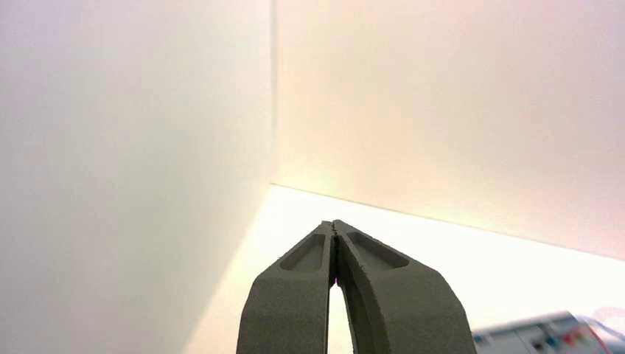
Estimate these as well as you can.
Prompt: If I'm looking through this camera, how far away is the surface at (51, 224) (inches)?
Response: 9.6 inches.

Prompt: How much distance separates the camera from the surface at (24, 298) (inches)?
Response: It's 9.3 inches away.

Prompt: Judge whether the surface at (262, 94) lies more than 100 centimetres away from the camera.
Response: nope

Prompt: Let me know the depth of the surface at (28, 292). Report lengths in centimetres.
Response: It's roughly 23.7 centimetres from the lens.

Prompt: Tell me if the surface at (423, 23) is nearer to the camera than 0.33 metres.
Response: nope

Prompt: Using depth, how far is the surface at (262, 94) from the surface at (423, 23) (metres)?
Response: Just about 0.291 metres.

